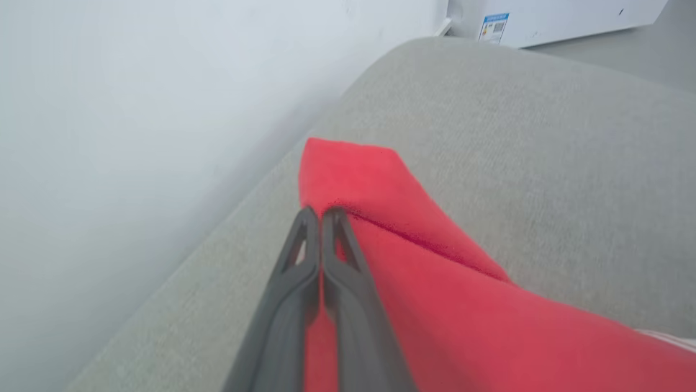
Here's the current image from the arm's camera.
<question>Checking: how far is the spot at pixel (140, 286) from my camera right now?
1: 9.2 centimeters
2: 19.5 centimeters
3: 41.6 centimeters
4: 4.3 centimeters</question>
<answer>3: 41.6 centimeters</answer>
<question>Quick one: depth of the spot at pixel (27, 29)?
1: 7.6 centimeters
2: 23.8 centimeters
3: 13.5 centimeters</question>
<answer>2: 23.8 centimeters</answer>
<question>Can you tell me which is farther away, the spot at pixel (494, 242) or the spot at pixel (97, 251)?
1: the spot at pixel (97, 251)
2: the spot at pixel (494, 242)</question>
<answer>1: the spot at pixel (97, 251)</answer>
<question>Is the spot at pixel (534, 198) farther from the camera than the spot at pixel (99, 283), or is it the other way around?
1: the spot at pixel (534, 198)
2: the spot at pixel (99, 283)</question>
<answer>2: the spot at pixel (99, 283)</answer>
